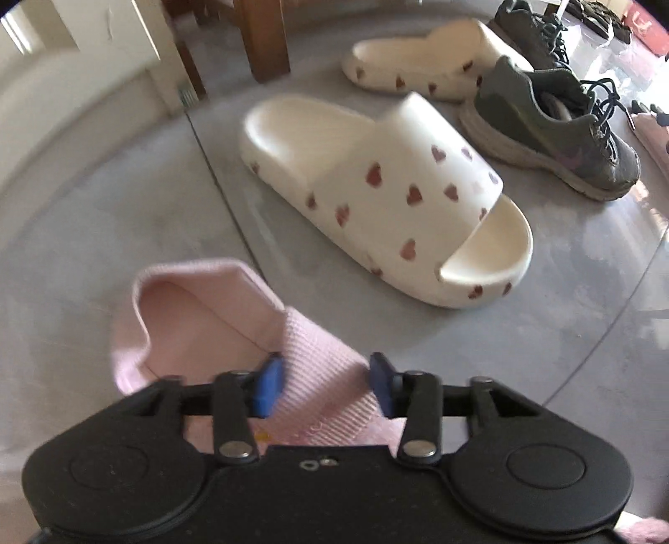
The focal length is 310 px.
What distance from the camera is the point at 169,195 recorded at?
8.30 inches

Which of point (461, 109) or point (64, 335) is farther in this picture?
point (461, 109)

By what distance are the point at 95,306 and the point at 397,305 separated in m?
0.220

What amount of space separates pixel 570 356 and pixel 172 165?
0.347 m

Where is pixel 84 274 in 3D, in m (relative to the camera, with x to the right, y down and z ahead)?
(-0.199, -0.013, 0.195)

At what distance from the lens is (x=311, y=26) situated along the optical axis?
0.281 m

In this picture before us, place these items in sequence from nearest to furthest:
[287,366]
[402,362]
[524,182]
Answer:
[287,366], [402,362], [524,182]

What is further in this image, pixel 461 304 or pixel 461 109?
pixel 461 109

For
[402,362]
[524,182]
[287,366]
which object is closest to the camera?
[287,366]

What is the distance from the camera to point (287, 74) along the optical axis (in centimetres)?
25.0

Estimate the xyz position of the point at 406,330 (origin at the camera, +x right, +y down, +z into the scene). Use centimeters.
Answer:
(4.6, 2.5, 18.4)

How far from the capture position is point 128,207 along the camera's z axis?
209 millimetres

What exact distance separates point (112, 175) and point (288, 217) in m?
0.178

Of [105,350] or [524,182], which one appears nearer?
[105,350]

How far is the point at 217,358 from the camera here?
17.9cm

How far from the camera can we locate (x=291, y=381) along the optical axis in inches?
4.96

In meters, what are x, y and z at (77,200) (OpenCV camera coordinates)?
(-0.239, -0.085, 0.214)

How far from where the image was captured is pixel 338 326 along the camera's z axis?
18.6 cm

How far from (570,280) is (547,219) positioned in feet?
0.176

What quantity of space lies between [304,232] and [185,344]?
10.6 centimetres

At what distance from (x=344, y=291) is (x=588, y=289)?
204 millimetres

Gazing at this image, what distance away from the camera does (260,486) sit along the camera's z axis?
49 mm

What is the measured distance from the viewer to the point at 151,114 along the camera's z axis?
0.753ft
